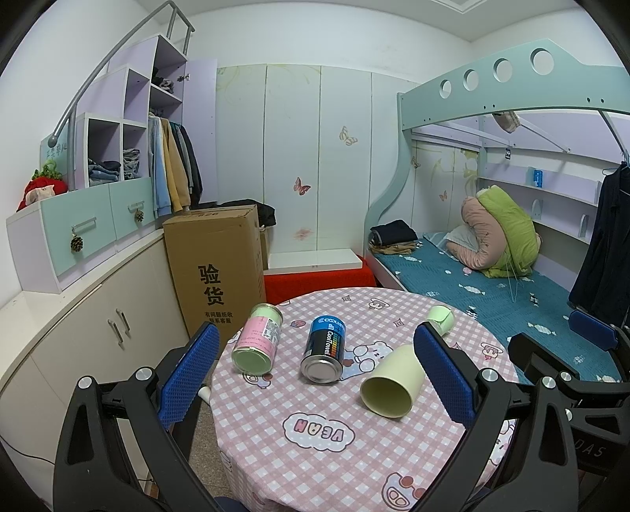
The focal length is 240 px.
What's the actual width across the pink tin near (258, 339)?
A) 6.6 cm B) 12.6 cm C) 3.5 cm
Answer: A) 6.6 cm
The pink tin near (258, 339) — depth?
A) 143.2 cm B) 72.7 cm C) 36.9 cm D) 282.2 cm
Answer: C) 36.9 cm
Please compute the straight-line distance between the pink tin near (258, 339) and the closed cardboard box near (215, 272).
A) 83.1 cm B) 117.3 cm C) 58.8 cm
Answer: A) 83.1 cm
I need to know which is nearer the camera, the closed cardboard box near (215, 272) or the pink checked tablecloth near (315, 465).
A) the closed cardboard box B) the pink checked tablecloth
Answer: B) the pink checked tablecloth
